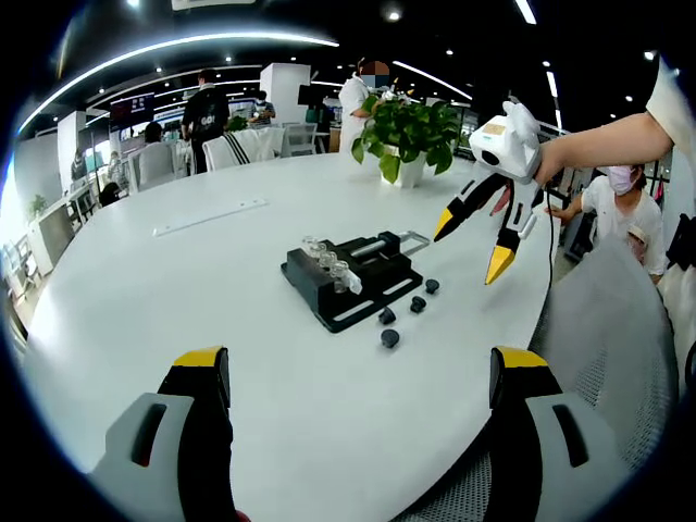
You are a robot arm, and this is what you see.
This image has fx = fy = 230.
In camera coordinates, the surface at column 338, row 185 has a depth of 0.689 m.
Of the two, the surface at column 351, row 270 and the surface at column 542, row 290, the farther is the surface at column 542, row 290.
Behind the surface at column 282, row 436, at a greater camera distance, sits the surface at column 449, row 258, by 0.245 m.
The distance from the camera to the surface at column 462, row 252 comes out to 0.397 m.
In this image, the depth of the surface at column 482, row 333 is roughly 0.237 m.
